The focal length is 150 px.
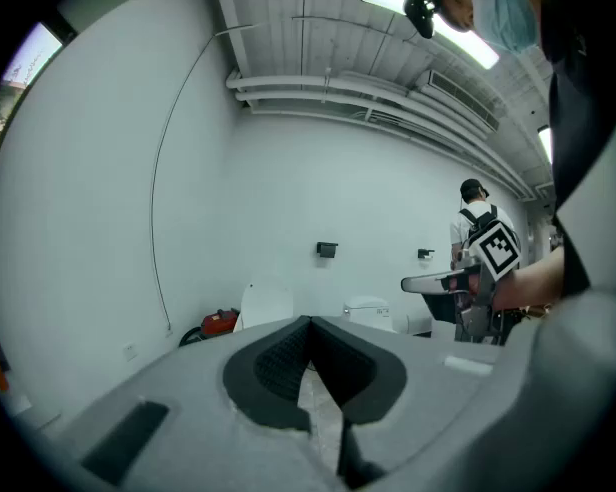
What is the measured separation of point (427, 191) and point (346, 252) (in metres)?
1.353

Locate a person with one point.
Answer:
(474,216)

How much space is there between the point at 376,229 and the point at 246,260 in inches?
52.90

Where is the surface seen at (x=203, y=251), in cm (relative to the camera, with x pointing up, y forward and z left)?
(-5.4, 123.9, 96.6)

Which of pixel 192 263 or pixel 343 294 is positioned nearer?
pixel 192 263

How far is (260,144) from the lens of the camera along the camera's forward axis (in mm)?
1440

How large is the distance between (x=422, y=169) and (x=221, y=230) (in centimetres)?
250.3

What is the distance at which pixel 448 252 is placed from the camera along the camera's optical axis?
1533 millimetres

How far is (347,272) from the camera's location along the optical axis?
1448mm

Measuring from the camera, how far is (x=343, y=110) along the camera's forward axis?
4.747 feet

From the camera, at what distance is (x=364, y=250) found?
4.807 feet

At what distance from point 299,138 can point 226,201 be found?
1.051 meters

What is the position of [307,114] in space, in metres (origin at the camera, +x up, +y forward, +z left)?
(1.527, 1.417, 0.009)

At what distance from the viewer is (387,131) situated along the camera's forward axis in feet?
4.874

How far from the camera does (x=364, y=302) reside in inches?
44.75

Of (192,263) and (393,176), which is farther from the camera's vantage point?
(393,176)

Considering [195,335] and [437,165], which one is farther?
[437,165]

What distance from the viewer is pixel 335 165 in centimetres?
148.1
